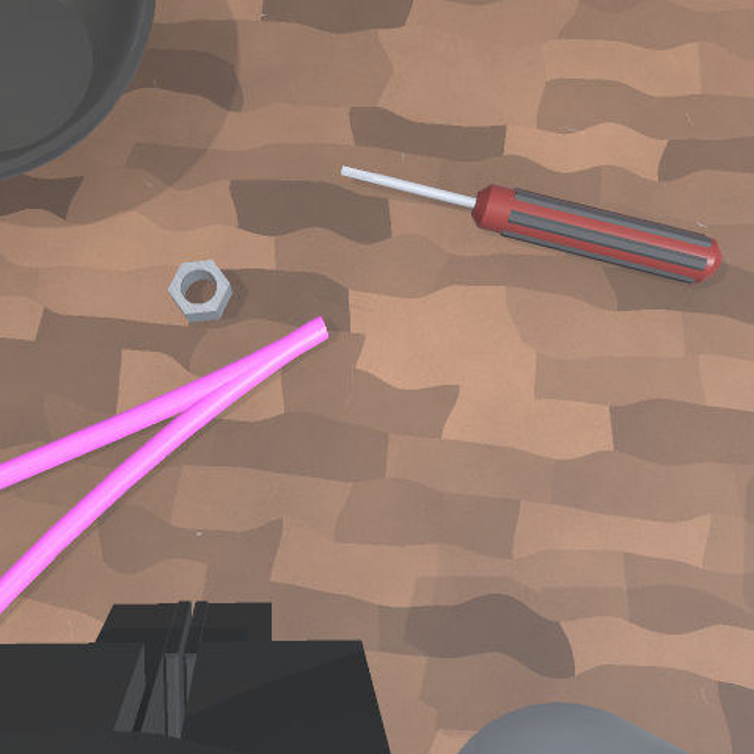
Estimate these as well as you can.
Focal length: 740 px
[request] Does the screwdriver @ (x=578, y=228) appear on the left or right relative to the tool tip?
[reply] right
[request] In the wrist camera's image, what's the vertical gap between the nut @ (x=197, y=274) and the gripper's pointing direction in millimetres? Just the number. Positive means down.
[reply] -61
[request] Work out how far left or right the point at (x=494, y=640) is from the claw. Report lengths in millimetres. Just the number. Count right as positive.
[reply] +73
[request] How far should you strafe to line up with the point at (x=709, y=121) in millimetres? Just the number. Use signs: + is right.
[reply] +151
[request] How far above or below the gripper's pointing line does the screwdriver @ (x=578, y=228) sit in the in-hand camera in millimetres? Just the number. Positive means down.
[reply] -74
